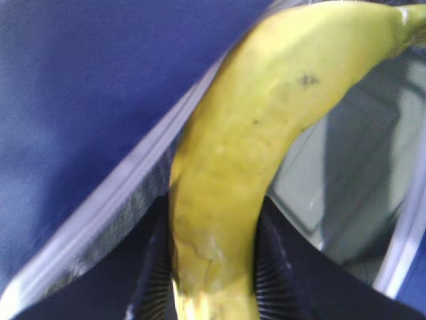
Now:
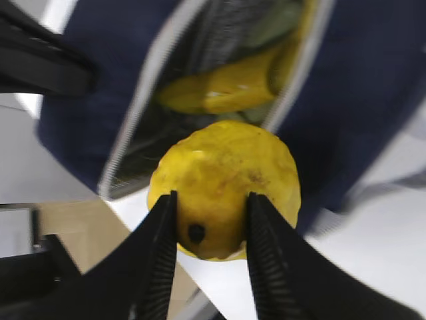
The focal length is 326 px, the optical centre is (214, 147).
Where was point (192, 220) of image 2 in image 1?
moved
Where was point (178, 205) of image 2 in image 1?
on the gripper
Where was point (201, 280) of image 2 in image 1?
out of view
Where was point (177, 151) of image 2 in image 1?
moved
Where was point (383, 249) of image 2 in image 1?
out of view
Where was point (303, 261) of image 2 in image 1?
on the gripper
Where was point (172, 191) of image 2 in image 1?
moved
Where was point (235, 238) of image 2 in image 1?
moved
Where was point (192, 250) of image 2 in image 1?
moved
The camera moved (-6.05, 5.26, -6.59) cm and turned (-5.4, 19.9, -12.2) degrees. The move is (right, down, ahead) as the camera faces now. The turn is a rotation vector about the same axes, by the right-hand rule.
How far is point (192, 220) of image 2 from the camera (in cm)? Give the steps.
Match in image 1: it moved, so can't triangulate
Estimated depth: about 11.3 cm
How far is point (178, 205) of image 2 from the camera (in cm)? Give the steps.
Match in image 1: it moves with the camera, so can't triangulate
Estimated depth: about 11.4 cm
